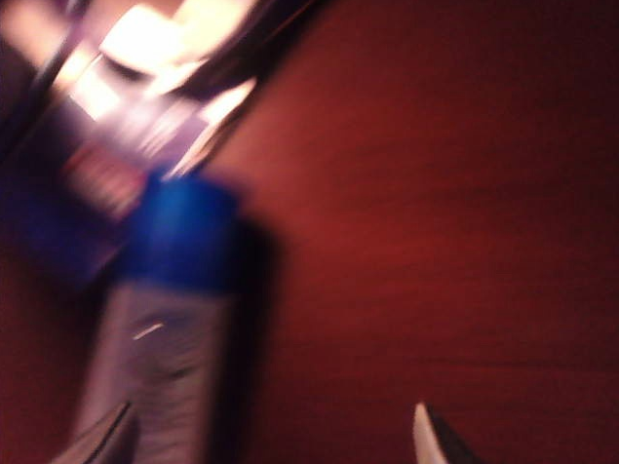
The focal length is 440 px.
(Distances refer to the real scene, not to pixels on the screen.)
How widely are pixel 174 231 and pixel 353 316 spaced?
2.91 inches

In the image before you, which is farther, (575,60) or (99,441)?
(575,60)

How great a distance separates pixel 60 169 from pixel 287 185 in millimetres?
88

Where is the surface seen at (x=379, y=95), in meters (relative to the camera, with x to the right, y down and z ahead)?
(0.029, -0.057, 0.184)

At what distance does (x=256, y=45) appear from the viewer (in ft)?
0.606

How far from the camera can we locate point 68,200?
0.173m

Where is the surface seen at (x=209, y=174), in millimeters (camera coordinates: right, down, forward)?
(-40, -23, 177)

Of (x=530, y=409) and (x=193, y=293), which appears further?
(x=530, y=409)

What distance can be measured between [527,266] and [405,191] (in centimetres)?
5.6

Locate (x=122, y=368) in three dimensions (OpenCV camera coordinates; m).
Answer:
(-0.053, 0.039, 0.127)

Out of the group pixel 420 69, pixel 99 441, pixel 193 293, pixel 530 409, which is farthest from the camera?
pixel 420 69

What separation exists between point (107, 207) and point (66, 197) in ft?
0.053

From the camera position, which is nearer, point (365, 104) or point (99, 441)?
point (99, 441)

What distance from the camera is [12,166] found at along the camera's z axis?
174 millimetres

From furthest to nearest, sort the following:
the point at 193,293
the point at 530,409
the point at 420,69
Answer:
the point at 420,69 → the point at 530,409 → the point at 193,293

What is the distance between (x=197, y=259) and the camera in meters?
0.135

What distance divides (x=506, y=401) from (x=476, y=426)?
15 mm

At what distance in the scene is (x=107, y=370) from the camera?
130 mm

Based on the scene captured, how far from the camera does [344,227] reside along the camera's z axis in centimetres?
17.4

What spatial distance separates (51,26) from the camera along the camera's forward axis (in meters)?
0.182

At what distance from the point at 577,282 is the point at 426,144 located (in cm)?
8.0

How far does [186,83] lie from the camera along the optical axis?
0.591 ft

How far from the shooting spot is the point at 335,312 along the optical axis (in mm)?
169
